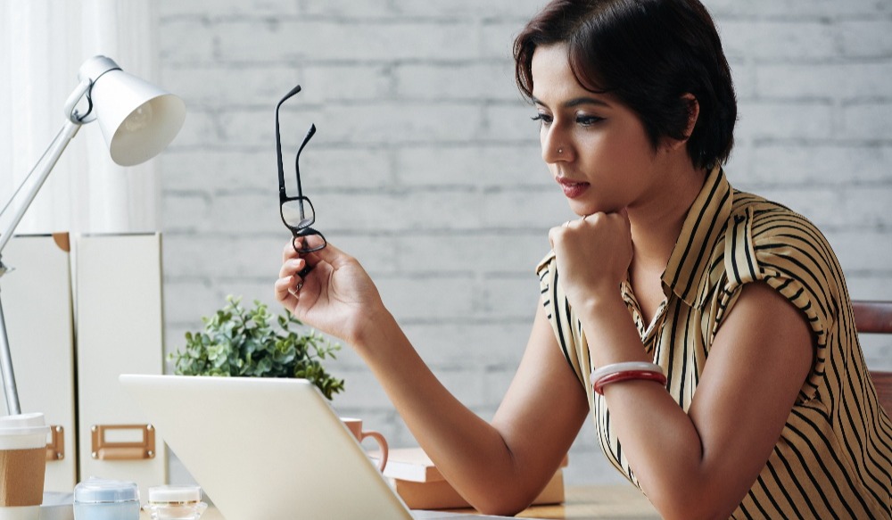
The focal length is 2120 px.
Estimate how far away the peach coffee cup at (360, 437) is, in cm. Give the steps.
Edge pixels: (342, 417), (384, 471)
True size ≈ 8.3 cm
Size in the image = √((384 − 342)² + (471 − 417)²) = 68 px
Depth = focal length × true size / size in the image = 2120 × 8.3 / 68 = 258.8 cm
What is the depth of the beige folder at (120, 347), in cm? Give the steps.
Edge pixels: (137, 233), (143, 498)
True size ≈ 32.9 cm
Size in the image = √((143 − 137)² + (498 − 233)²) = 265 px
Depth = focal length × true size / size in the image = 2120 × 32.9 / 265 = 263.2 cm
